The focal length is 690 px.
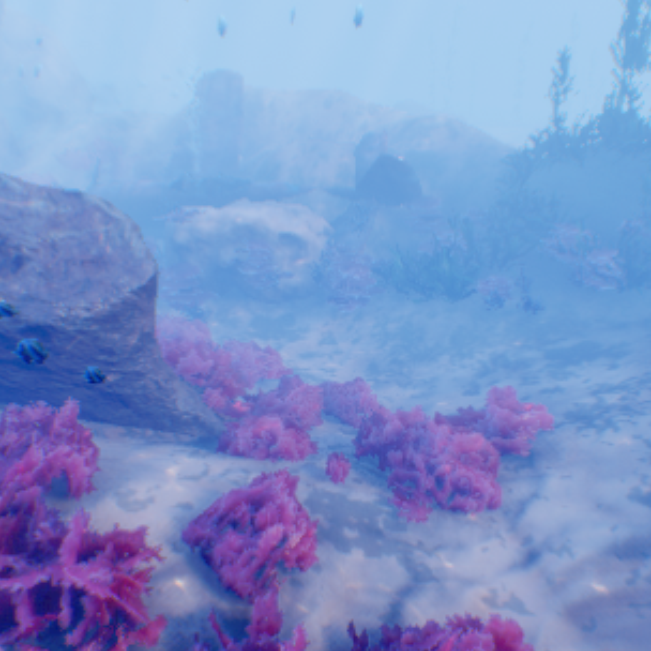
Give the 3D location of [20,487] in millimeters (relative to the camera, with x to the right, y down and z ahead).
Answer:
(-2414, 1322, 5562)

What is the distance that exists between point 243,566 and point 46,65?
119 ft

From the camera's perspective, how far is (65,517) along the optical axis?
5.68 m

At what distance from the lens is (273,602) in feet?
16.1

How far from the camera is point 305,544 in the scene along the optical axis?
5.75 m

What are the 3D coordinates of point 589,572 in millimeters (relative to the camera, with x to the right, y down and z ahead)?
(2616, 2449, 6384)

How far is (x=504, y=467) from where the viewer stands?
8.47 metres

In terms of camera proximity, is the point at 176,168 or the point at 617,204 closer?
the point at 617,204

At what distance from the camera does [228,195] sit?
20.8m

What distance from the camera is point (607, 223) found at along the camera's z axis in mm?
17099

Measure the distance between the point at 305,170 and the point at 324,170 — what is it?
56cm

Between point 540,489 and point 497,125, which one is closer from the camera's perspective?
point 540,489

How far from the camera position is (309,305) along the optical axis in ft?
58.7

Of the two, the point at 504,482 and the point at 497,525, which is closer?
the point at 497,525

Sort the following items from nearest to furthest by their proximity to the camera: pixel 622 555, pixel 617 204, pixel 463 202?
pixel 622 555 → pixel 617 204 → pixel 463 202

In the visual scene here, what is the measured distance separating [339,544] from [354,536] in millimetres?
258

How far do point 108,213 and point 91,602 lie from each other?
5.73m

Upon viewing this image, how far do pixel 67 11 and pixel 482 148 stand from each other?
5058 centimetres

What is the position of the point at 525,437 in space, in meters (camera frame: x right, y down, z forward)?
(2.70, 1.53, 8.88)

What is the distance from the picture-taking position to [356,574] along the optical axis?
239 inches

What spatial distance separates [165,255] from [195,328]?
596cm

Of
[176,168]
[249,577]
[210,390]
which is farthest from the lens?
[176,168]

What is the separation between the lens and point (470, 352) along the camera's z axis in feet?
46.8
